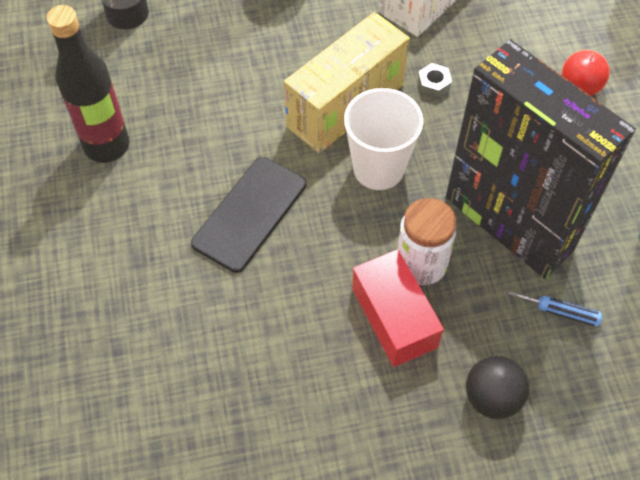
the ball @ column 497, row 387 → the box @ column 533, row 157 length (centimetres): 23.9
camera depth of the spot at column 583, row 218 (centimetres): 97.9
more distant of the bottle @ column 87, row 90 / the nut @ column 436, row 75: nut
camera range to the ball @ column 497, row 387 (centimetres): 92.8
true distance the bottle @ column 87, row 90 to the nut @ column 436, row 75 (centimetres): 45.7
